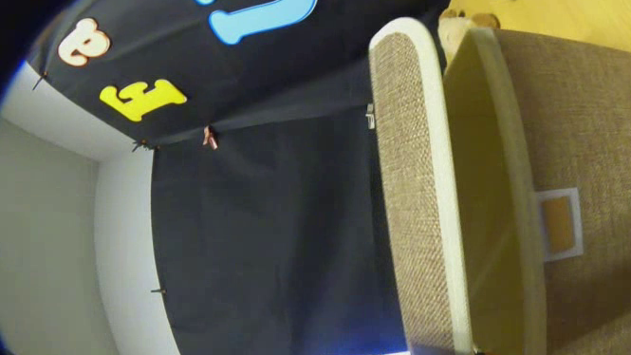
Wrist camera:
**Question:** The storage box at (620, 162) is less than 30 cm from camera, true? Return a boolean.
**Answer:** true

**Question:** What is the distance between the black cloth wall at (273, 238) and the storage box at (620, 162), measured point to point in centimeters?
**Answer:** The Euclidean distance from the black cloth wall at (273, 238) to the storage box at (620, 162) measures 116 cm.

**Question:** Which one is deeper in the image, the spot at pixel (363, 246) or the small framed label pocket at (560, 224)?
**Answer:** Of the pair the small framed label pocket at (560, 224) and the spot at pixel (363, 246), the one farther out is the spot at pixel (363, 246).

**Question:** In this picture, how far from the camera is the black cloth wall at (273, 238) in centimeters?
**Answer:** From the viewpoint of this photo, the black cloth wall at (273, 238) is 119 cm away.

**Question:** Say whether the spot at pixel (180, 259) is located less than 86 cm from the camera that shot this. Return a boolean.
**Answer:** false

